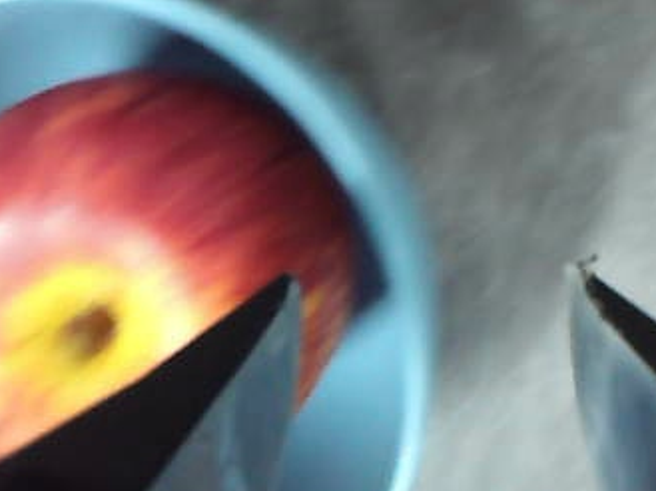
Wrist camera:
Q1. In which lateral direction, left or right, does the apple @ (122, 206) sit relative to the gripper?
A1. left

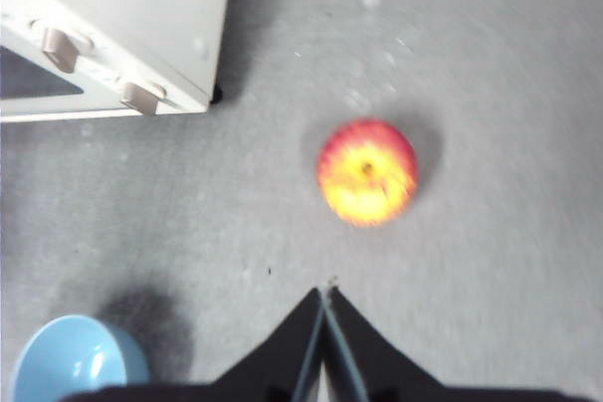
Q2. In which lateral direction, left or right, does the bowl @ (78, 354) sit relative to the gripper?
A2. left

